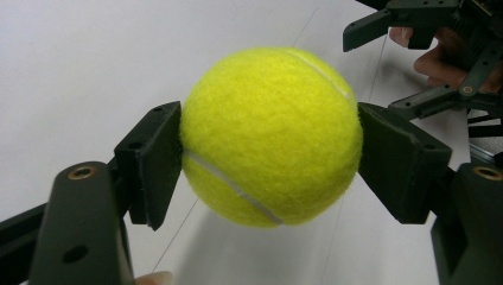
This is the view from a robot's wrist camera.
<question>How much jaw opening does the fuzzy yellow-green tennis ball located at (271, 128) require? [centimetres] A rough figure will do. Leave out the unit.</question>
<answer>6</answer>
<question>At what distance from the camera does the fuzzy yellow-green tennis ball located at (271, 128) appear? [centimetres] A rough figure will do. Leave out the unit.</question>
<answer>8</answer>
